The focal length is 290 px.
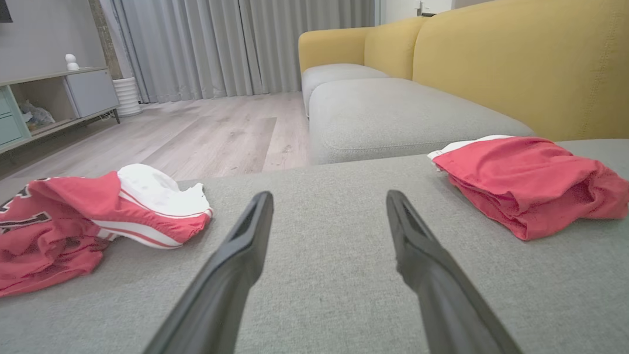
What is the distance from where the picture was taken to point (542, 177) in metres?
0.263

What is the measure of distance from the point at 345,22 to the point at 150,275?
3696mm

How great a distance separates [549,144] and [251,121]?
2.205 metres

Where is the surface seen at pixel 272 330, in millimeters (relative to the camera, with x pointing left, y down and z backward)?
(30, 109, -203)

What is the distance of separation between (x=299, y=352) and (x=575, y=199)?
0.922 feet

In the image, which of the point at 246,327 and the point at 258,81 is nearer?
the point at 246,327

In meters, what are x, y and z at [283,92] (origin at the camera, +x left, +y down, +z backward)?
(0.389, -1.069, -3.619)

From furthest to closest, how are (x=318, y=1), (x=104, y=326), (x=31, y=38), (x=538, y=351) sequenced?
(x=318, y=1) > (x=31, y=38) > (x=104, y=326) > (x=538, y=351)

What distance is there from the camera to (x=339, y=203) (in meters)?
0.336

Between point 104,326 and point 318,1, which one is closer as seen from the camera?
point 104,326

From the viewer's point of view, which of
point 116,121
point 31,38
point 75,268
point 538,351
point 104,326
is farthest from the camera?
point 116,121

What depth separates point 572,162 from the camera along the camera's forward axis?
26.1 centimetres

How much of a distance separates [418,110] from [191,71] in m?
3.395

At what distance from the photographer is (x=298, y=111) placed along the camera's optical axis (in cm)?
254.6

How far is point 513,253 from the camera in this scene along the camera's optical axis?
23.8 cm

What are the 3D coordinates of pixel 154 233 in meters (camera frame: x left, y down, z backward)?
(0.151, 0.054, -0.275)

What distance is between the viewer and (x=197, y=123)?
2.399m

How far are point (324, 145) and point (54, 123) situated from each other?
236.8cm

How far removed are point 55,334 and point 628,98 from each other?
103.0 cm

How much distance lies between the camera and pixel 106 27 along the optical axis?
267.5cm

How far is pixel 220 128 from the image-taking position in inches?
86.83

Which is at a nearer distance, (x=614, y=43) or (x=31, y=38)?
(x=614, y=43)

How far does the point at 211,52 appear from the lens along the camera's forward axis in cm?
341.4
